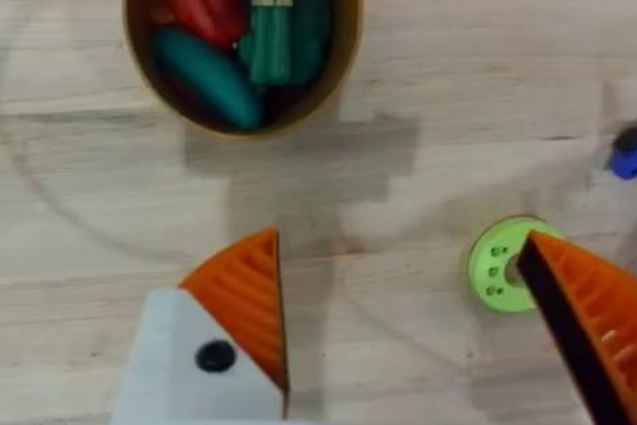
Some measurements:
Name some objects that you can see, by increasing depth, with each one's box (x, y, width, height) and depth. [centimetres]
- dark green toy vegetable: [151, 28, 112, 103]; 31.1 cm
- brown bowl: [124, 0, 239, 139]; 34.9 cm
- lime green plastic disc: [468, 216, 95, 96]; 45.1 cm

